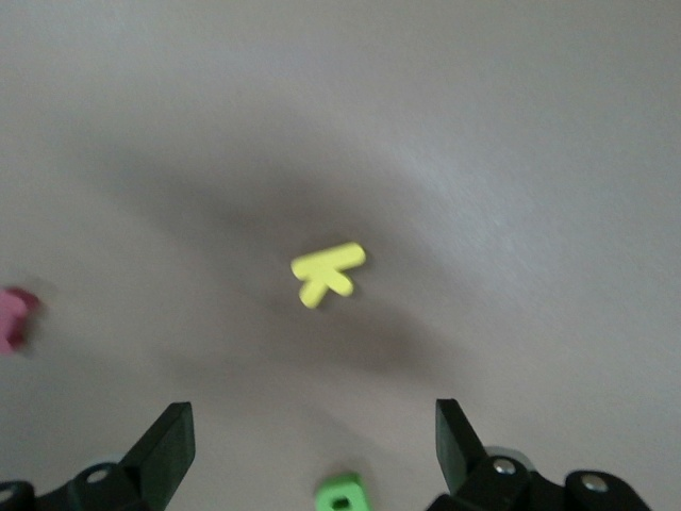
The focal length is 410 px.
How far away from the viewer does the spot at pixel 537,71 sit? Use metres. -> 0.175 m
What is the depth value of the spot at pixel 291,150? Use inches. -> 7.4 in
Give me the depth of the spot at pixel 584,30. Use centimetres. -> 17.1 cm
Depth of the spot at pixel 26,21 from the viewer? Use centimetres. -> 19.0 cm
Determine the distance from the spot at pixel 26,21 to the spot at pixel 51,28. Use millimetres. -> 12 mm
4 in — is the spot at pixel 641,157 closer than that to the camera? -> No
